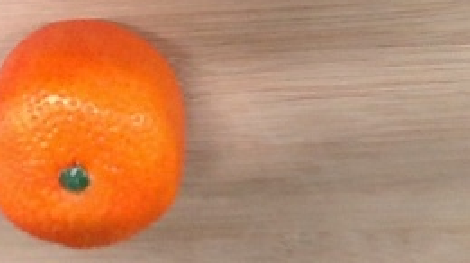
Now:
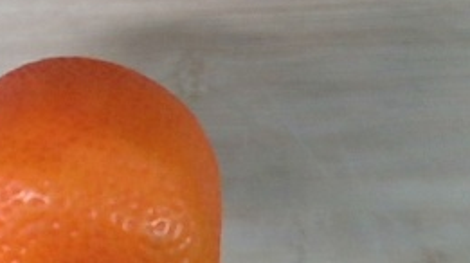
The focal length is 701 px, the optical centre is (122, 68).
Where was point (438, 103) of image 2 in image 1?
[419, 109]
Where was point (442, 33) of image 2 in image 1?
[417, 35]
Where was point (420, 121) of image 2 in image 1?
[402, 129]
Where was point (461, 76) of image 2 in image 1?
[440, 80]
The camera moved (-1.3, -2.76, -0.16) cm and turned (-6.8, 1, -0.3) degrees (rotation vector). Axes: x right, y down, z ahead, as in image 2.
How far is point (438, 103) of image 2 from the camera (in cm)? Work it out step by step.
In image 1: (419, 109)
Lens distortion: small
With the camera's turn undone = (419, 109) rotated by (6.8, -1, 0.3) degrees = (405, 27)
Shift in y = 27 - 103 = -76 px
Pixels from centre = 27 - 68 = -41 px
Depth = (focal length * move down - pixels from centre * move ahead) / shift = (701 * (-2.76) - (-41) * (-0.16)) / (-76) = (-1934.76 - 6.56) / (-76) = -1941.32 / (-76) = 25.5 cm
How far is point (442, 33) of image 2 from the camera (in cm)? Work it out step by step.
In image 1: (417, 35)
Lens distortion: small
With the camera's turn undone = (417, 35) rotated by (6.8, -1, 0.3) degrees = (407, -47)
Shift in y = -47 - 33 = -80 px
Pixels from centre = -47 - 68 = -115 px
Depth = (focal length * move down - pixels from centre * move ahead) / shift = (701 * (-2.76) - (-115) * (-0.16)) / (-80) = (-1934.76 - 18.4) / (-80) = -1953.16 / (-80) = 24.4 cm
